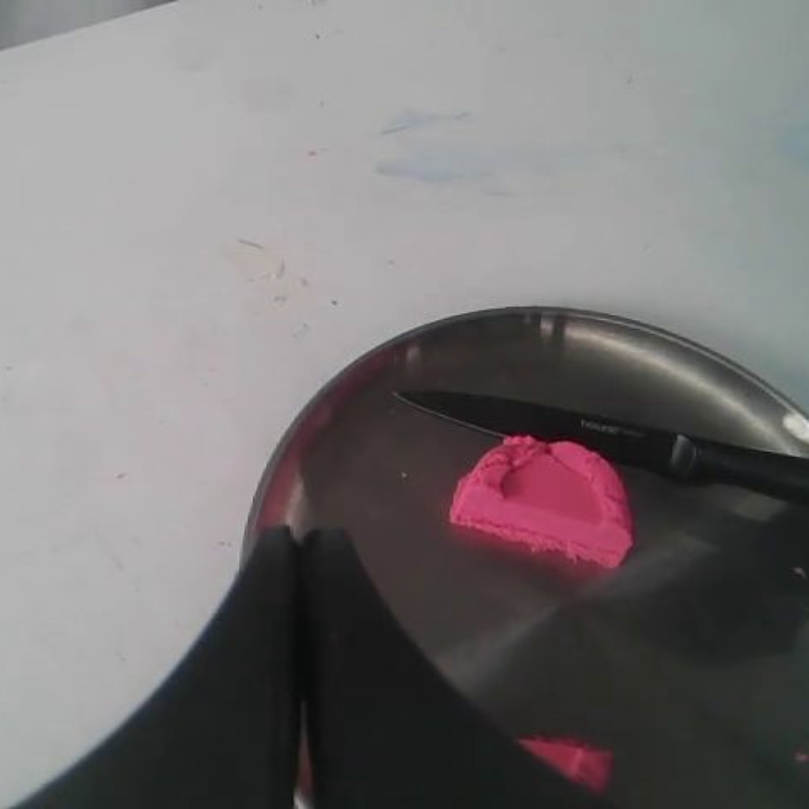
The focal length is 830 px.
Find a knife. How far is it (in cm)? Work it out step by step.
Location: (688, 459)
Edge pixels: (610, 461), (618, 421)
Size in the image = sqrt((618 - 610)^2 + (461 - 421)^2) = 41 px
Physical size ≈ 1.8 cm
Distance from the camera = focal length * physical size / size in the image = 830 * 1.8 / 41 = 36.4 cm
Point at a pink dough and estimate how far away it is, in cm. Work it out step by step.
Location: (538, 496)
Edge pixels: (464, 478), (628, 513)
Size in the image = sqrt((628 - 464)^2 + (513 - 478)^2) = 168 px
Physical size ≈ 6.4 cm
Distance from the camera = focal length * physical size / size in the image = 830 * 6.4 / 168 = 31.6 cm
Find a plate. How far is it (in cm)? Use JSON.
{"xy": [681, 661], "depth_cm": 31.4}
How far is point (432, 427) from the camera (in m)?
0.370
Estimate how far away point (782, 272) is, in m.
0.425
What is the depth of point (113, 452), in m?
0.374
